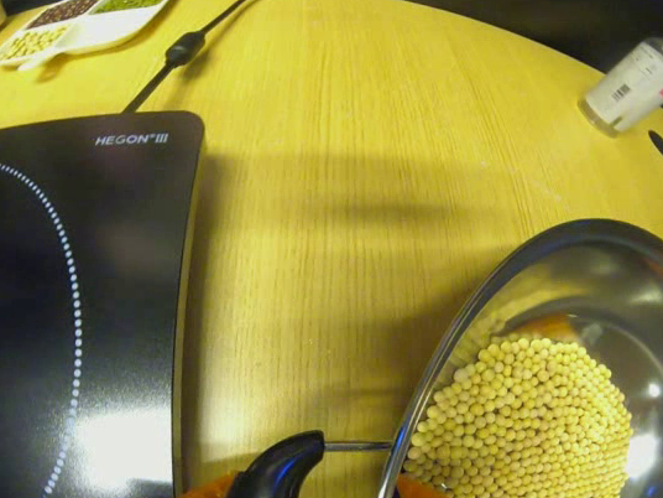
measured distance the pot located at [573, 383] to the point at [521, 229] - 4.5 inches.
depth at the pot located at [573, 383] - 7.4 inches.
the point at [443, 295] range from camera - 8.0 inches.
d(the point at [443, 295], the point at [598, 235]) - 3.5 inches.
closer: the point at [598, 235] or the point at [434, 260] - The point at [598, 235].
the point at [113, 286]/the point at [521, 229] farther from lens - The point at [521, 229].
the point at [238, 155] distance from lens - 8.6 inches.
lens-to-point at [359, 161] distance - 9.1 inches.
